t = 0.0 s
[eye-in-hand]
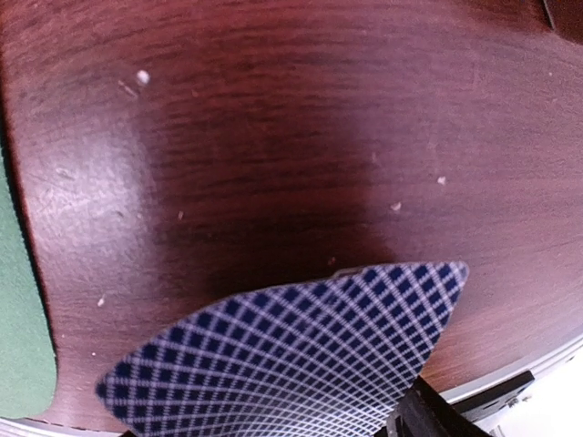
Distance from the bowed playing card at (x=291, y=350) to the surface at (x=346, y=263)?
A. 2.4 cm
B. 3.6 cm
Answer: A
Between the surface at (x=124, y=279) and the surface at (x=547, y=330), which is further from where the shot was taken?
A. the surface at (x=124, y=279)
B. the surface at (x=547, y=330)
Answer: B
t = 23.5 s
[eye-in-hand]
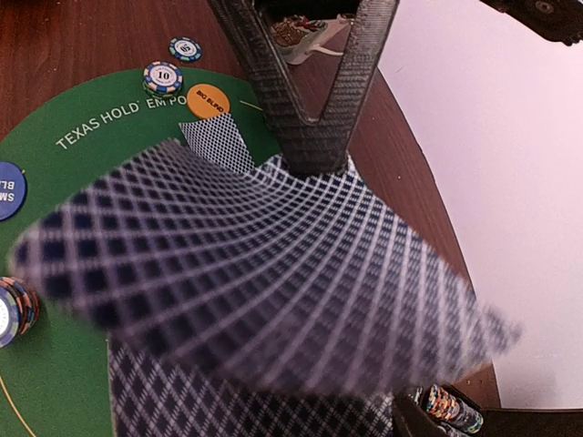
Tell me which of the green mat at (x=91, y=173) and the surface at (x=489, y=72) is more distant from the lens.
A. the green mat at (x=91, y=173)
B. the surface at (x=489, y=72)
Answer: B
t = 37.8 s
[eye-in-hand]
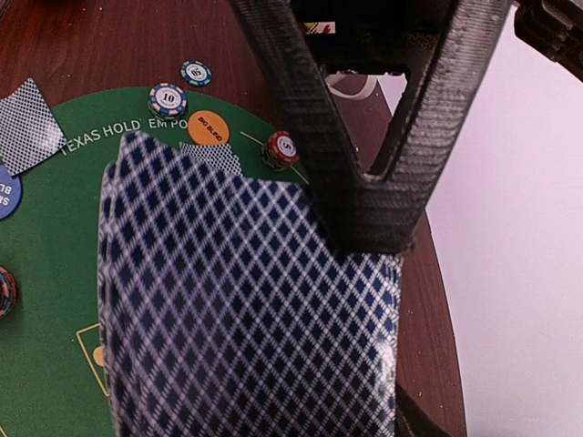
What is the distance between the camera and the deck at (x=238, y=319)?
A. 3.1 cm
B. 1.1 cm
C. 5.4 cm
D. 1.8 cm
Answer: C
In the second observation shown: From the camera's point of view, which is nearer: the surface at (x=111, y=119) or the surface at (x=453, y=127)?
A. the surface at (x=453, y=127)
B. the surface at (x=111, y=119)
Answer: B
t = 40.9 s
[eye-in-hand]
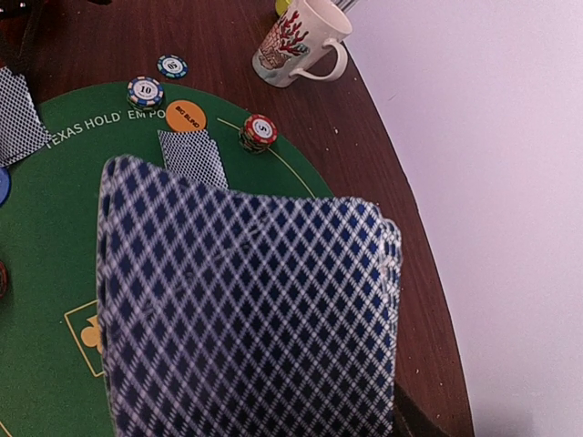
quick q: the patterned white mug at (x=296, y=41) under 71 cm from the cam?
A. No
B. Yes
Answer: B
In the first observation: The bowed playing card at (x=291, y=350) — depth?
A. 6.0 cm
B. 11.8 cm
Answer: A
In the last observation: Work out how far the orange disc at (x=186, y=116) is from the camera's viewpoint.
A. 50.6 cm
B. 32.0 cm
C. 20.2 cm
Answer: B
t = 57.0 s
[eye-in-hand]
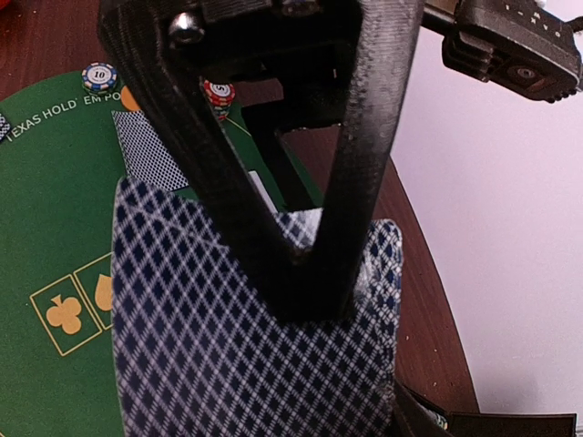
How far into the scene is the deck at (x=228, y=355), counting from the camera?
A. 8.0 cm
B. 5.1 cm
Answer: B
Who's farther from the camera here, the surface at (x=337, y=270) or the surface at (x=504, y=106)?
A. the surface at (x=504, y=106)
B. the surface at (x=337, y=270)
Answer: A
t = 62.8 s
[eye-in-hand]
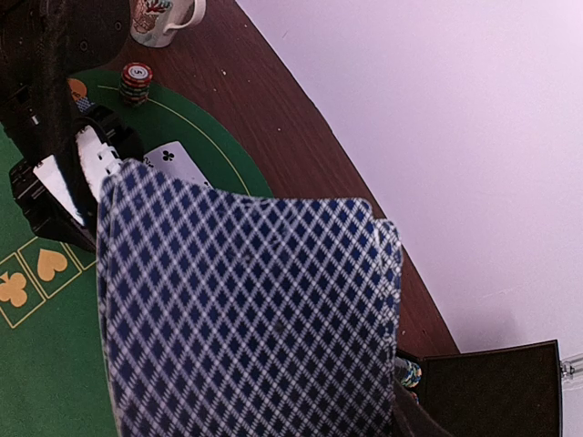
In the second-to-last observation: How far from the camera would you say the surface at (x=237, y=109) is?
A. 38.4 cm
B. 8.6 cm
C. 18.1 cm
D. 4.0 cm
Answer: A
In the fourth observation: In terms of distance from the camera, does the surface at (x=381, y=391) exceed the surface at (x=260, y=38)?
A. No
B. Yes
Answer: A
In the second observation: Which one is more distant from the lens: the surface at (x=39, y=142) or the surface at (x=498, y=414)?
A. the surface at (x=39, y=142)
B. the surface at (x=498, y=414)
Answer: B
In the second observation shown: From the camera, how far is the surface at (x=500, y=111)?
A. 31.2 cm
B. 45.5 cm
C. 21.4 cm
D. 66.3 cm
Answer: B
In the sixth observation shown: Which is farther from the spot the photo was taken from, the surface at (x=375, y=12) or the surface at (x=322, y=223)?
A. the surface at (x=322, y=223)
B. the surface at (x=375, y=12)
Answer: B
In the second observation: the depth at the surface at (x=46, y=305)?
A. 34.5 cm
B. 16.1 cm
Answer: B
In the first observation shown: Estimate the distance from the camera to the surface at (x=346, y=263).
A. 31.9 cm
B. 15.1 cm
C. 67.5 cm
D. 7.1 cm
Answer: D
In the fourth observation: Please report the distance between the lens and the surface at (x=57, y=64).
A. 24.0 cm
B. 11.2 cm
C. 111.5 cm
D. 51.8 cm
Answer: A
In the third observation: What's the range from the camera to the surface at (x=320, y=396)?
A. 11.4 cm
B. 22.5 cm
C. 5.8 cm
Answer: C
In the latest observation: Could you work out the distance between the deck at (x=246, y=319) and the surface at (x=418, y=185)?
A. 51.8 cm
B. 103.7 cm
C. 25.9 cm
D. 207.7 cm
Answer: A
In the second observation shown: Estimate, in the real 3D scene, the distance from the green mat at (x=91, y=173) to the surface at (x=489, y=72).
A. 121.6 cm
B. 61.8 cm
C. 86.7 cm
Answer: B
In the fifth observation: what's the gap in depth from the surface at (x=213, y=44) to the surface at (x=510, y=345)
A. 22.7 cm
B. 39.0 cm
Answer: B
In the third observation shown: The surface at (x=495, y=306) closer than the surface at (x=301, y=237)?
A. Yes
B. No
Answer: B
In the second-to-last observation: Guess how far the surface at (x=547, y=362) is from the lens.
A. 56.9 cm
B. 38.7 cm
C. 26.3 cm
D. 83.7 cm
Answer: B
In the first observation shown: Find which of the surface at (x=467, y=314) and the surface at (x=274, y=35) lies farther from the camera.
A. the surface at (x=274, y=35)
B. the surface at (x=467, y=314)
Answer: B
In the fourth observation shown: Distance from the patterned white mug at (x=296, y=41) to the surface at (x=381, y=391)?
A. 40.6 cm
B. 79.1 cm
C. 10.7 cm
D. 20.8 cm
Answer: A
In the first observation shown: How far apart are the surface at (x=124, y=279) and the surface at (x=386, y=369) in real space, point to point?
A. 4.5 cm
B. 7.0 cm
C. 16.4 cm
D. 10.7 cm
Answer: B
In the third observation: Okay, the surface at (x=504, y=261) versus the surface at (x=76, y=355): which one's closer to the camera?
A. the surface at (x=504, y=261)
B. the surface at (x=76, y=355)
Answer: B
